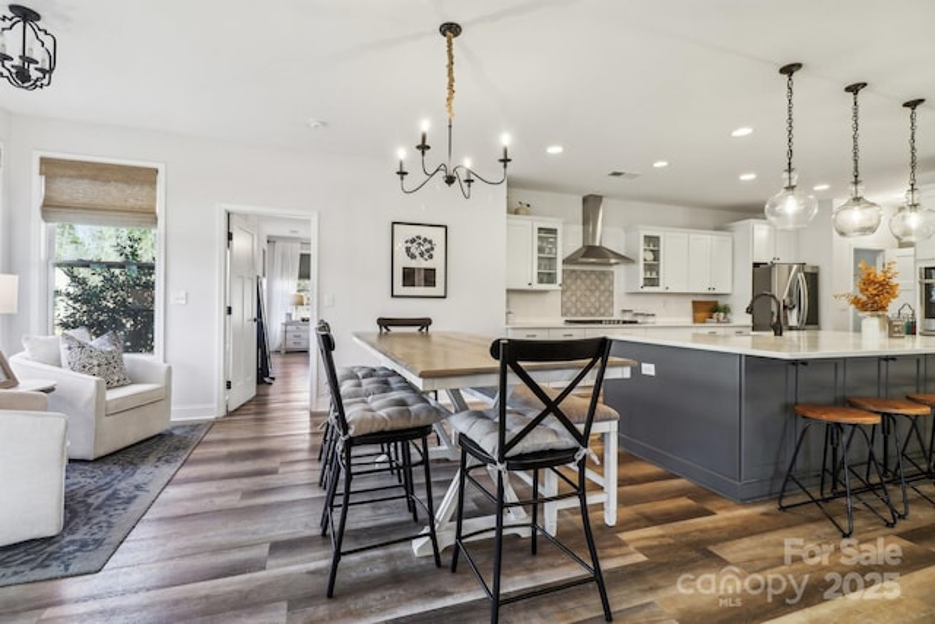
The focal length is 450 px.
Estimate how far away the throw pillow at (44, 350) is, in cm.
323.2
